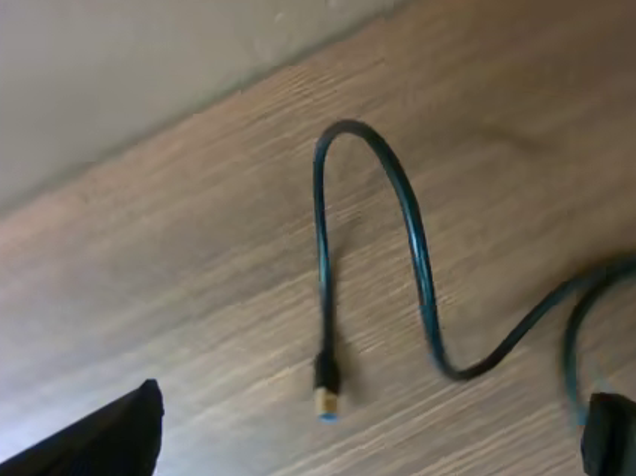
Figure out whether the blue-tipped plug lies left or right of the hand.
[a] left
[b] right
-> a
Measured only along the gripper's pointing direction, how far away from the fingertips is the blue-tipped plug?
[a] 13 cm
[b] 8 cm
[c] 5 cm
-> a
